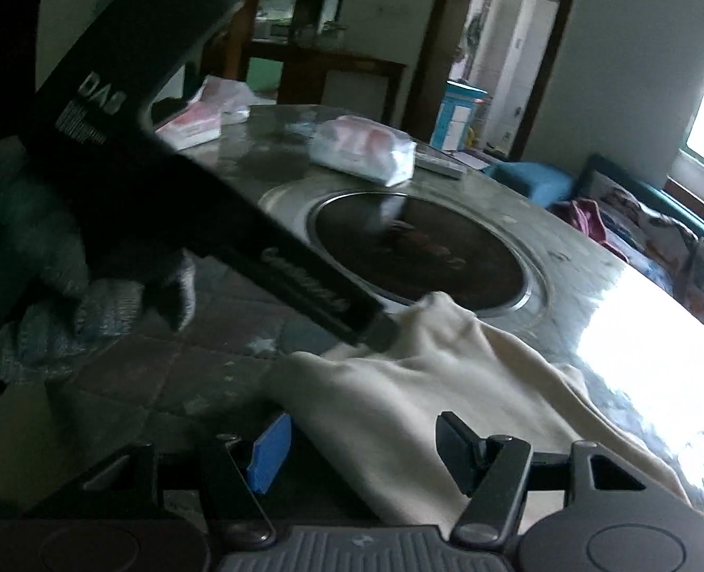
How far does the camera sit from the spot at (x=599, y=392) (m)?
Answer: 0.259 meters
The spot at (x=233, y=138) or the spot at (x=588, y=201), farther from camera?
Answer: the spot at (x=588, y=201)
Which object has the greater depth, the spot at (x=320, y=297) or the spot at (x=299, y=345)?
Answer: the spot at (x=299, y=345)
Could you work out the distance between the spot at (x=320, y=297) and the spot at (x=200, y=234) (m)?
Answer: 0.045 meters
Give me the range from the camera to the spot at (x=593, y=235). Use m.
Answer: 1.361 meters
